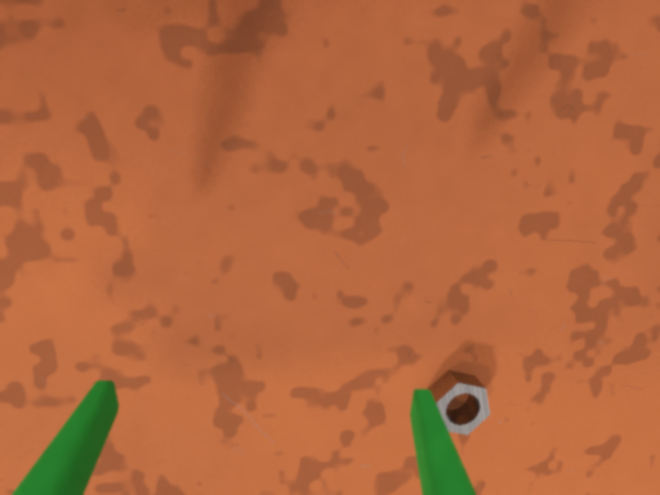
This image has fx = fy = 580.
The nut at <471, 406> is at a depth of 14.4 cm.
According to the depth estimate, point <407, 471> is 14.9 cm from the camera.
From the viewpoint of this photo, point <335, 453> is 14.4 cm away.
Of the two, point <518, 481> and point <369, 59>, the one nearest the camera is point <369, 59>.
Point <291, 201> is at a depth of 12.5 cm.
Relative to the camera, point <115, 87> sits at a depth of 11.3 cm.
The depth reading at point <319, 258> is 13.0 cm.
